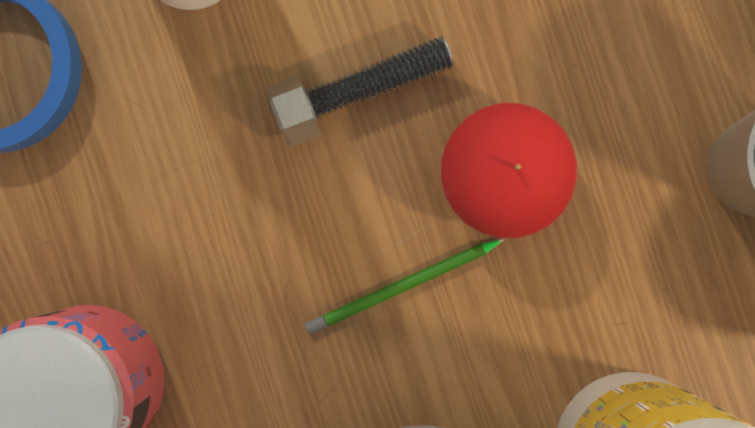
**Looking at this photo, what's the depth of the pen seen at (400, 286) in cm? Leave out the unit.**
64.1

**Quick one: depth of the bolt seen at (306, 105) in cm? Leave out the unit.**
61.7

**Which is farther from the spot the photo was taken from, the spot at pixel (431, 413) or the spot at pixel (93, 376)?**
spot at pixel (431, 413)

**Estimate depth: the spot at pixel (158, 405). I need it in cm. Leave out the unit.**
63.3

**From this vantage point, how far off is the spot at pixel (276, 396) in cm? Leave out the unit.**
64.7

**distance camera the spot at pixel (465, 262)
I need it in cm. Leave out the unit.**
64.2

**Let me know the depth of the spot at pixel (302, 271). I need it in cm. Leave out the unit.**
64.8

